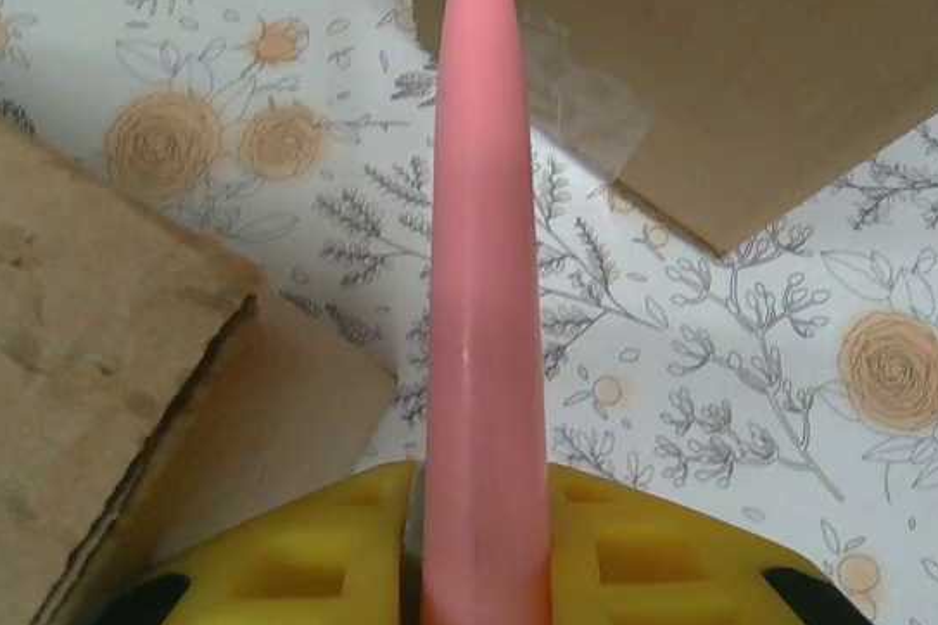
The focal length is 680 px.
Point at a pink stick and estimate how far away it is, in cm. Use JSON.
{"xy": [486, 518], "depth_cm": 6.4}
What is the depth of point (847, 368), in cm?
22.1
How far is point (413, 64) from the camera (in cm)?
24.4
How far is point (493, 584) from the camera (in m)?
0.062
